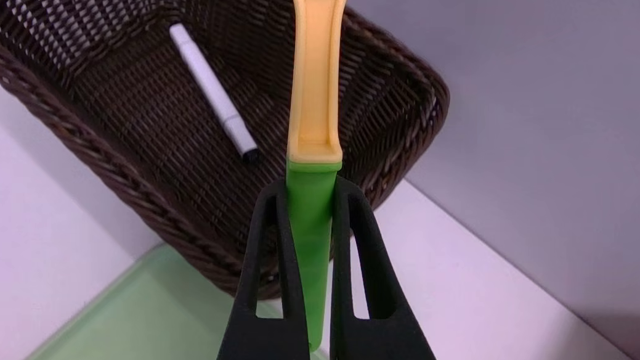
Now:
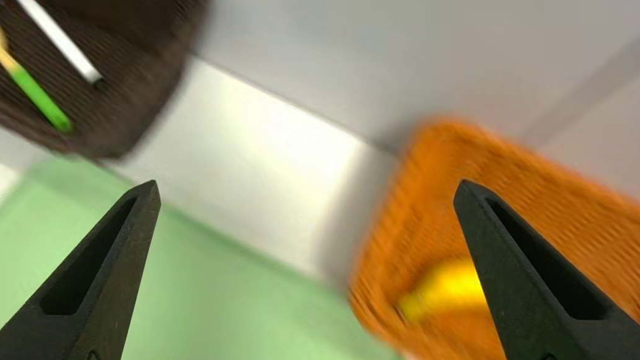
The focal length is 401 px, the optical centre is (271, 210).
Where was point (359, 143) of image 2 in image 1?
[561, 310]
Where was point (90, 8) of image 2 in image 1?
[257, 60]
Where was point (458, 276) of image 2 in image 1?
out of view
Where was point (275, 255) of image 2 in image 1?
out of view
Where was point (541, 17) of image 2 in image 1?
out of view
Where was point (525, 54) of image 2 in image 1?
out of view
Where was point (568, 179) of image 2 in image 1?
out of view
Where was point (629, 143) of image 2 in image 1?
out of view
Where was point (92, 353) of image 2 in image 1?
on the gripper
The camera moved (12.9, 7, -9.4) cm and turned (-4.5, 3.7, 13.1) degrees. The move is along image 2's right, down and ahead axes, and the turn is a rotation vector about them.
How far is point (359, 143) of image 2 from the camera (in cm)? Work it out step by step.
In image 1: (561, 310)
Lens distortion: small
With the camera's turn undone = (561, 310) rotated by (4.5, -3.7, -13.1) degrees = (531, 212)
Parallax in x = 531 − 359 = 172 px
Pixels from centre = 531 − 271 = 260 px
Depth = (focal length × move right − pixels from centre × move ahead) ÷ parallax = (401 × 12.9 − 260 × (-9.4)) ÷ 172 = (5172.9 − (-2444)) ÷ 172 = 7616.9 ÷ 172 = 44.3 cm
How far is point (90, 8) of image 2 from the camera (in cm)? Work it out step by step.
In image 1: (257, 60)
Lens distortion: small
With the camera's turn undone = (257, 60) rotated by (4.5, -3.7, -13.1) degrees = (192, 32)
Parallax in x = 192 − 90 = 102 px
Pixels from centre = 192 − 271 = -79 px
Depth = (focal length × move right − pixels from centre × move ahead) ÷ parallax = (401 × 12.9 − (-79) × (-9.4)) ÷ 102 = (5172.9 − 742.6) ÷ 102 = 4430.3 ÷ 102 = 43.4 cm
